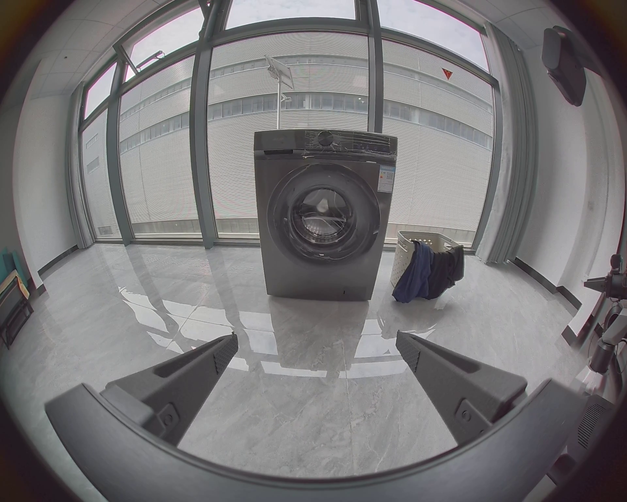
> Which one is more distant from the lens: the spot at 283,228 or the spot at 299,309? Return JSON.
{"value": "spot at 299,309"}
> How far into the scene is the spot at 211,314, counting from the camera? In m, please. Return JSON.
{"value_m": 0.791}
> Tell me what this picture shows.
A wide-angle view past two gripper fingers shows a front-loading washing machine and a basket with dark clothes on a shiny floor, with a large building outside the windows.
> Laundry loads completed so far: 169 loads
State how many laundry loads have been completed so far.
So far, 169 loads have been completed.
> Give the range difference of the spot at 436,124 relative to the machine at 322,216. In m, please. Return JSON.
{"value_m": 0.363}
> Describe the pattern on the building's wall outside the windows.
Fine horizontal ridges
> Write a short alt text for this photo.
A dark grey washing machine stands beside a laundry basket in front of tall windows.
